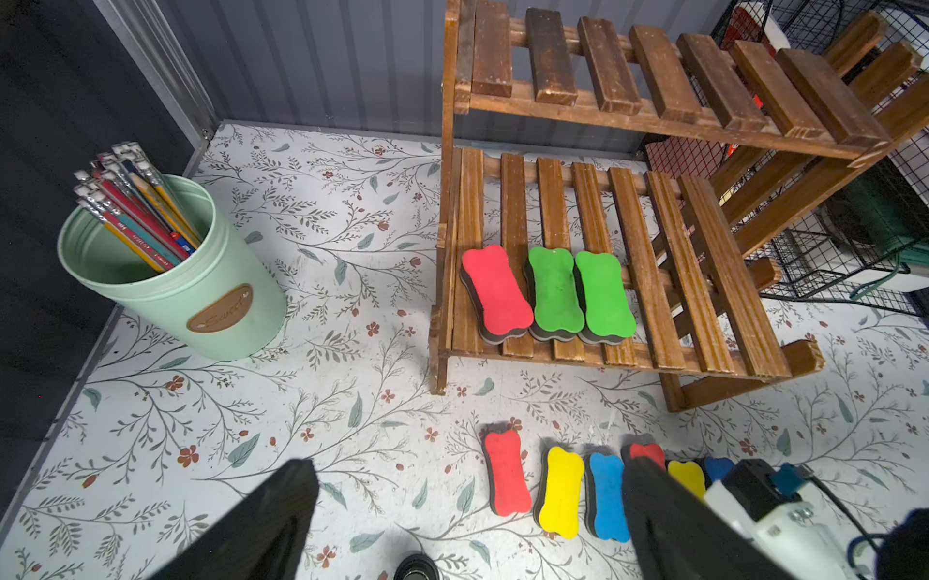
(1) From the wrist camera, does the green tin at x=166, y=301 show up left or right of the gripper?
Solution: Pretty sure it's left.
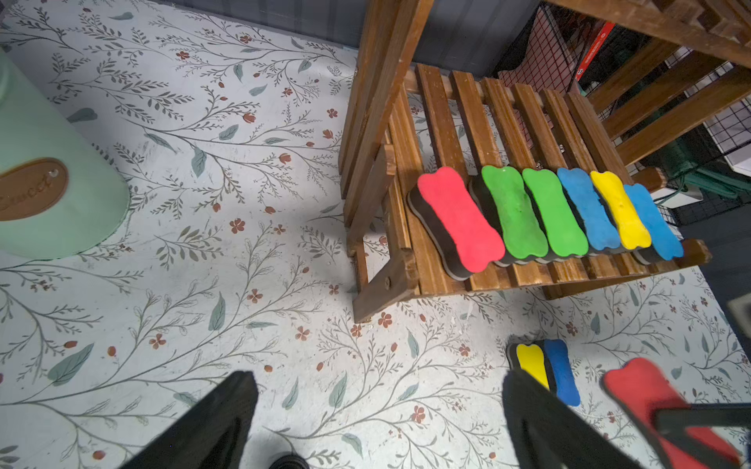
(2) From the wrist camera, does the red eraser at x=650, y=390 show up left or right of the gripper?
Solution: Pretty sure it's right.
